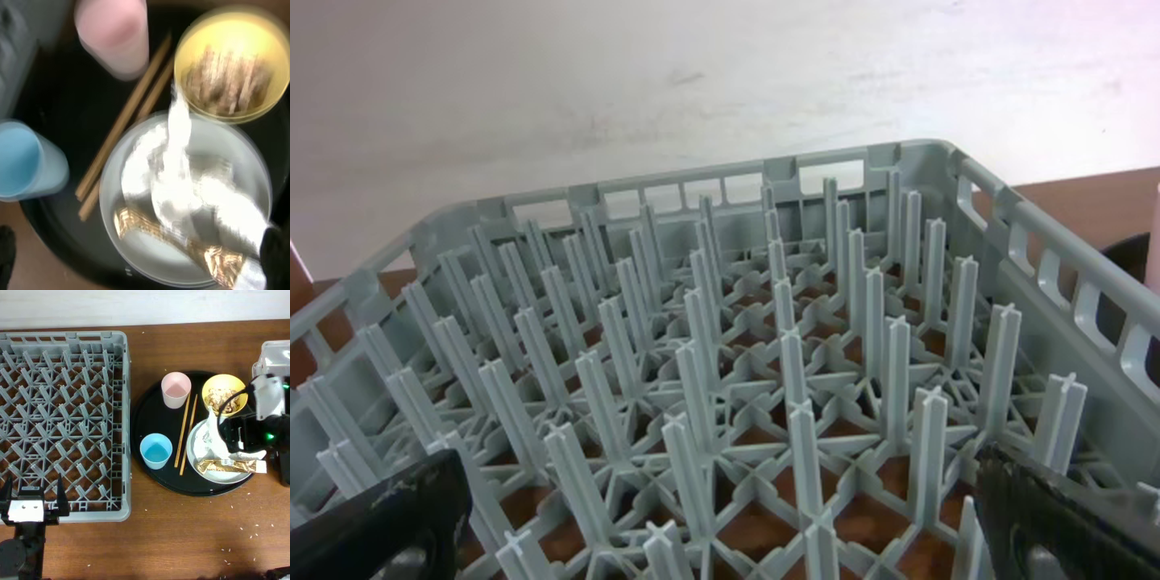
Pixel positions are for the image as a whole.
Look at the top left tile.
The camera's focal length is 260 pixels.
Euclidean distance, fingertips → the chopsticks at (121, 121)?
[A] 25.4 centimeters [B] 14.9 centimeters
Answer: A
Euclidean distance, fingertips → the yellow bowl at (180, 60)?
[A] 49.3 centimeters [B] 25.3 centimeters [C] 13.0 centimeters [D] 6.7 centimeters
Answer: B
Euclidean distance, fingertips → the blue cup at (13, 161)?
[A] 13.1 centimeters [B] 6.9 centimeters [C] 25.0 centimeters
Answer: C
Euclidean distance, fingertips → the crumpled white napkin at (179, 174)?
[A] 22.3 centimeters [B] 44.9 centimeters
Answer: A
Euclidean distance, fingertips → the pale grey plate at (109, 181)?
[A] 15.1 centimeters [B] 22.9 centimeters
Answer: B
